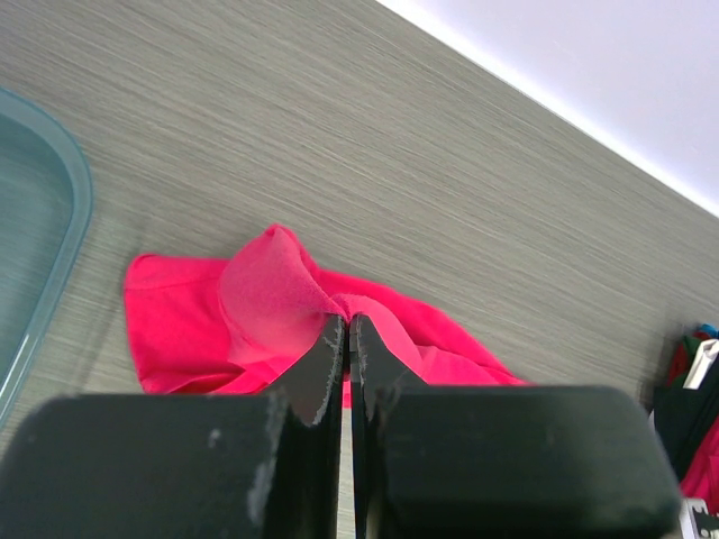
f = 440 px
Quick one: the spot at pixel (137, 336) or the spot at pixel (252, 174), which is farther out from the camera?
The spot at pixel (252, 174).

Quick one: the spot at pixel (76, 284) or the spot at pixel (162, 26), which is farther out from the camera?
The spot at pixel (162, 26).

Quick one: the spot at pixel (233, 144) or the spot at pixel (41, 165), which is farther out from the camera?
The spot at pixel (233, 144).

